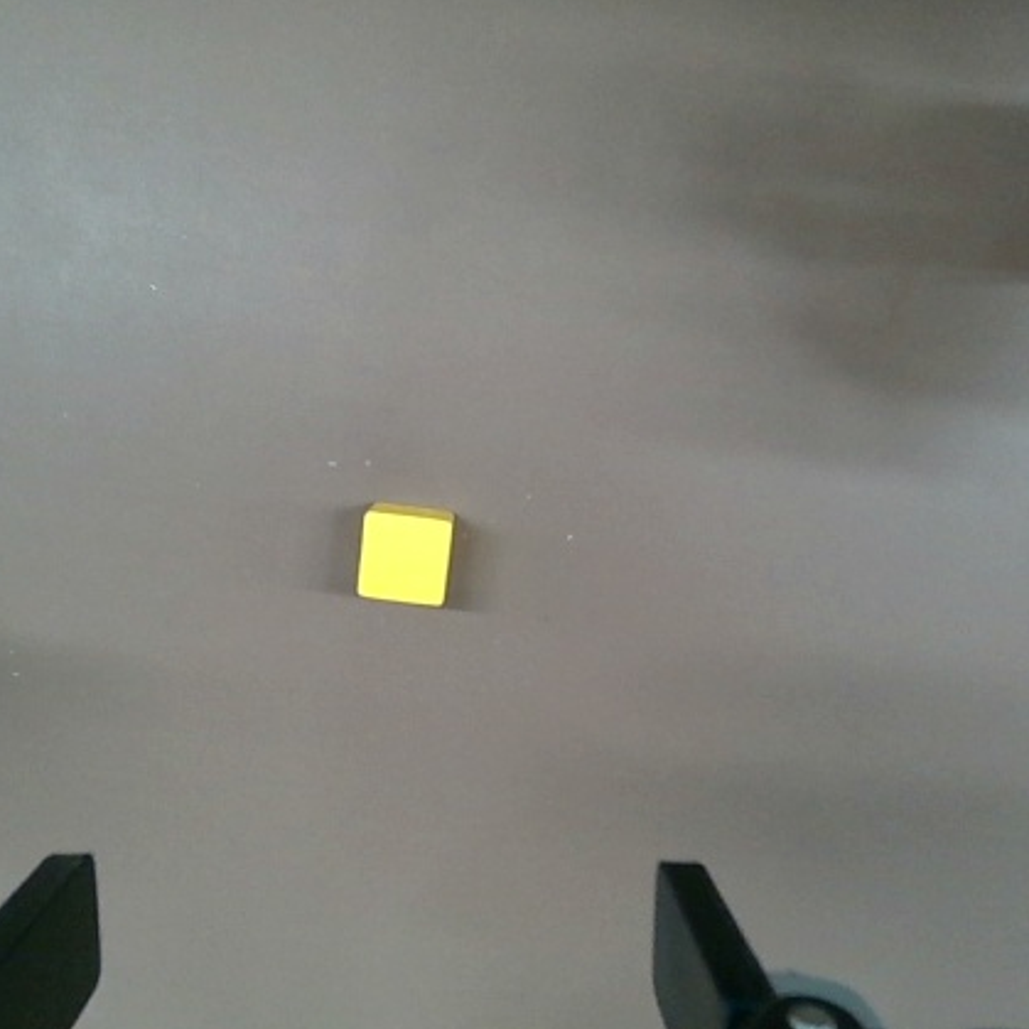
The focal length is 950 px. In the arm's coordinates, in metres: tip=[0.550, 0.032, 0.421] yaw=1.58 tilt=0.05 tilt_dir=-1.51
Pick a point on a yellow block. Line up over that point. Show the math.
Yellow block: pixel (406, 541)
Spot straight below the gripper: (458, 553)
Gap right in the image: about -0.028 m
Gap up in the image: about 0.013 m
Image right, in the arm's axes = (cos(yaw), sin(yaw)) = (cos(1.58), sin(1.58)) = (-0.009, 1.000)
Image up, in the arm's axes = (-sin(yaw), cos(yaw)) = (-1.000, -0.009)
Move = gap right * image right + gap up * image up = -0.028 * (-0.009, 1.000) + 0.013 * (-1.000, -0.009) = (-0.013, -0.028) m
New position = tip + move = (0.550, 0.032) + (-0.013, -0.028) = (0.537, 0.004) m
Distance to move = sqrt((-0.013)^2 + (-0.028)^2) = 0.031 m
Lined up to begin with (within 0.02 m)? 0.031 >= 0.02, so no
